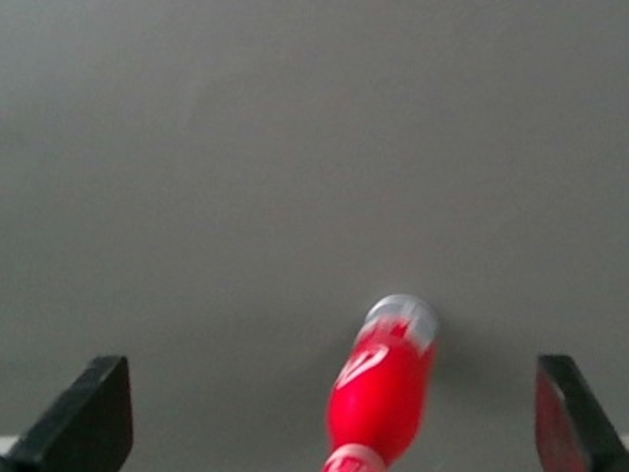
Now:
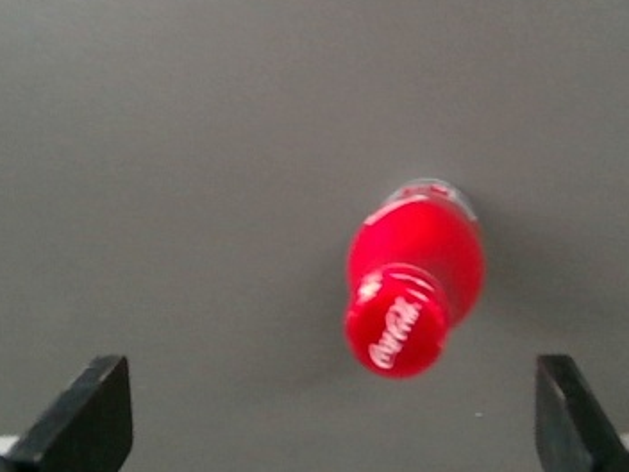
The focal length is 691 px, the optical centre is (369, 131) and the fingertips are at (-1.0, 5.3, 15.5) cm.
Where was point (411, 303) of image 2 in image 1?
out of view
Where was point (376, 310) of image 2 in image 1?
out of view
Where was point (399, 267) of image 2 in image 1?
[353, 450]
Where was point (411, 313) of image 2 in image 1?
out of view
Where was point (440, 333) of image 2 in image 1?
out of view
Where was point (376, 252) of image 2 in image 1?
[342, 423]
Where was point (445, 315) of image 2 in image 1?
out of view
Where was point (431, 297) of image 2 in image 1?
out of view
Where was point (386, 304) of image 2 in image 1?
out of view
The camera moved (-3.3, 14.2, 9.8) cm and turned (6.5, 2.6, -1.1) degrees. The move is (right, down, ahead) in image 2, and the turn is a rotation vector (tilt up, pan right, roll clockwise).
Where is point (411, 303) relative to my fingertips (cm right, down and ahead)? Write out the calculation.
Match in image 1: out of view, so can't triangulate
Depth by eye ≈ 17.9 cm
Right of the camera = (x - centre x) · depth / focal length = (411 - 369) · 17.9 / 691 = 1.1 cm
Down from the camera = (y - centre y) · depth / focal length = (303 - 131) · 17.9 / 691 = 4.5 cm
From the fingertips = (right, down, depth) - fingertips = (1.1, 4.5, 17.9) - (-1.0, 5.3, 15.5) = (2.1, -0.8, 2.4) cm
Would the fingertips close on that exact spot? no
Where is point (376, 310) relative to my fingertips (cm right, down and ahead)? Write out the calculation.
Match in image 1: out of view, so can't triangulate
Depth by eye ≈ 18.0 cm
Right of the camera = (x - centre x) · depth / focal length = (376 - 369) · 18.0 / 691 = 0.2 cm
Down from the camera = (y - centre y) · depth / focal length = (310 - 131) · 18.0 / 691 = 4.7 cm
From the fingertips = (right, down, depth) - fingertips = (0.2, 4.7, 18.0) - (-1.0, 5.3, 15.5) = (1.2, -0.6, 2.5) cm
Would the fingertips close on that exact spot? no
